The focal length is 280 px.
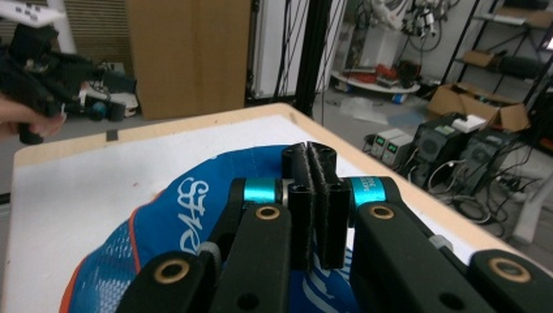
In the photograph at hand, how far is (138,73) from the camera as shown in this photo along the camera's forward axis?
1.745 meters

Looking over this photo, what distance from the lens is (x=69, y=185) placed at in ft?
1.368

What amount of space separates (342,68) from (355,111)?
0.766 meters

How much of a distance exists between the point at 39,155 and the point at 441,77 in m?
3.373

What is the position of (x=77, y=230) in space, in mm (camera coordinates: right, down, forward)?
(-249, 93, 352)

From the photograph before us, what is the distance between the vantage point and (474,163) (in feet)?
5.017

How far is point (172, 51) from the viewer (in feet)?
5.823

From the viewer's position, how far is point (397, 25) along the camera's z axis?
260.7 centimetres

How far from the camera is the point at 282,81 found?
136.1cm

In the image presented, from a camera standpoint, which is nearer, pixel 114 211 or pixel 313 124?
pixel 114 211

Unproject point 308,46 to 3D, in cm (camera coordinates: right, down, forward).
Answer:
(15.8, -54.5, 140.6)

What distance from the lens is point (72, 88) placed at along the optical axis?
0.347 meters

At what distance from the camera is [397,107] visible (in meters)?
2.729

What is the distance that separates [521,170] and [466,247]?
202.9 cm

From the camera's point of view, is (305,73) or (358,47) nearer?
(305,73)

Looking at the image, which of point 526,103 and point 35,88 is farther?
point 526,103

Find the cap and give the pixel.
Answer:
(170, 222)

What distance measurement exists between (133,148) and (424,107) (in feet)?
9.634
